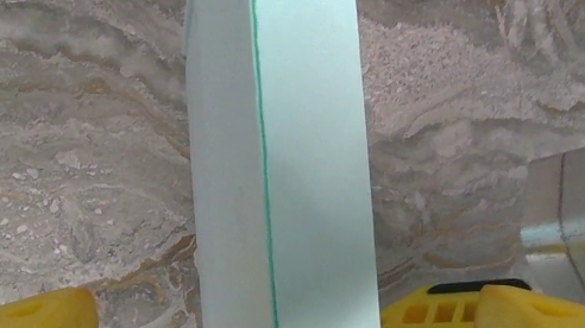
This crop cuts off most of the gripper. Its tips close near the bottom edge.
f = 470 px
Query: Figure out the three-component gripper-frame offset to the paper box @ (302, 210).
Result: right by 0.2 in, up by 0.3 in and forward by 1.0 in
